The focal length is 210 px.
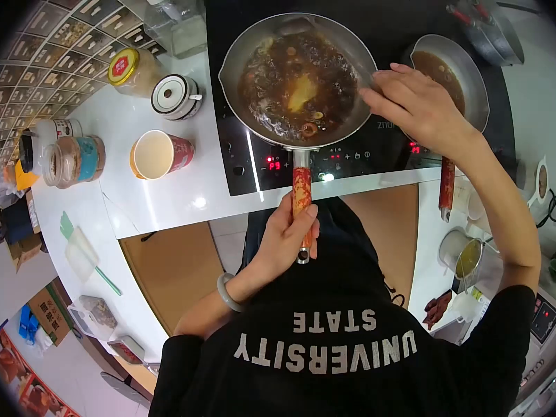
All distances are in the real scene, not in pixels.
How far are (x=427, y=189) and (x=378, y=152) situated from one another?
0.808 feet

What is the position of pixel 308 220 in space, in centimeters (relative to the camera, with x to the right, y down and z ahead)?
(3.9, 1.5, 27.1)

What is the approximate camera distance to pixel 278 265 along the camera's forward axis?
264 mm

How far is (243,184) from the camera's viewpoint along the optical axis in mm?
373

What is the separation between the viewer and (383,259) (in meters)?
0.755

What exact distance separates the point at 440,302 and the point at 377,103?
2.605ft

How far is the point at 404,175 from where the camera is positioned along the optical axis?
45.4 centimetres

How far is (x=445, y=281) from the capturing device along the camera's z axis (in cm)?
55.6

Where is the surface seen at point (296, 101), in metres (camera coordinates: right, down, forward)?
(0.030, -0.183, 0.331)

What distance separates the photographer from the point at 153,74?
31.3 centimetres

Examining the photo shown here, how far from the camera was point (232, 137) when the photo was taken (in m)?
0.355

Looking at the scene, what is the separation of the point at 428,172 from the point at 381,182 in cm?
14.6

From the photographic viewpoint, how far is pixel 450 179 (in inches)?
10.59

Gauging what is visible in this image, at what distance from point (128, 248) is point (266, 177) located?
20.27 inches

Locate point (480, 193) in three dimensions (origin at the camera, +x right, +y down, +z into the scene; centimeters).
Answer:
(25.4, -2.3, 17.5)

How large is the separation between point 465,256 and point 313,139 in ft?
1.946

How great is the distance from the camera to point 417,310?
57.4 cm
